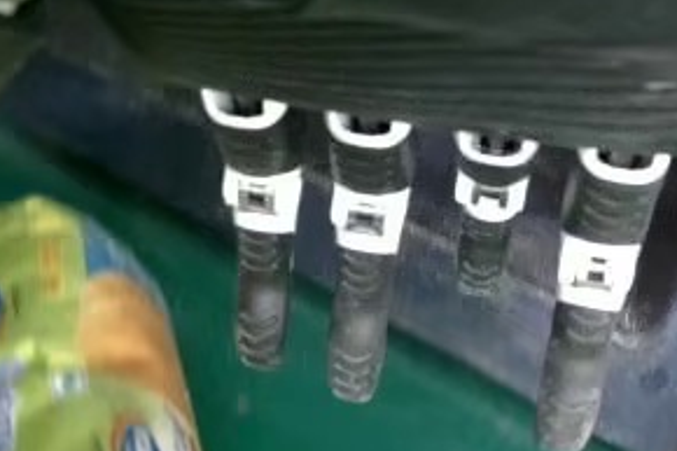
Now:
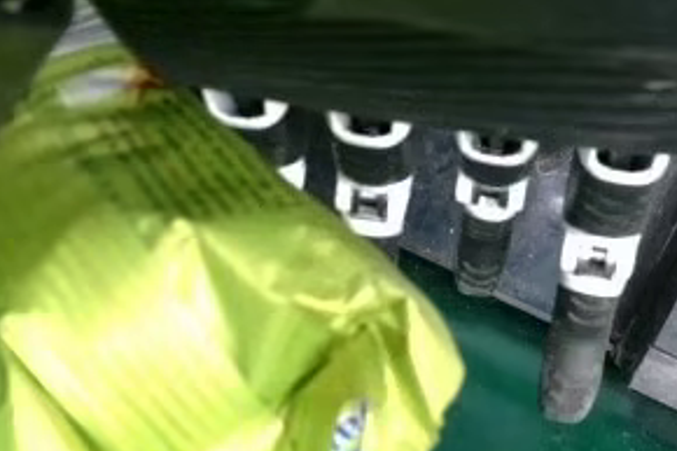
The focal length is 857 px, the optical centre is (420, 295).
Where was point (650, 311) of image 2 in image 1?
out of view
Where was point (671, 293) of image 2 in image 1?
out of view
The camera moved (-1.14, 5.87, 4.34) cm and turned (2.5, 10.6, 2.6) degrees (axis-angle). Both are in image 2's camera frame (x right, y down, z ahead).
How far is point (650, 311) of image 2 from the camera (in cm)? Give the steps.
Match in image 1: out of view, so can't triangulate
Estimated depth ≈ 21.4 cm
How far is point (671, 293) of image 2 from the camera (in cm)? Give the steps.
Match in image 1: out of view, so can't triangulate
Estimated depth ≈ 20.4 cm
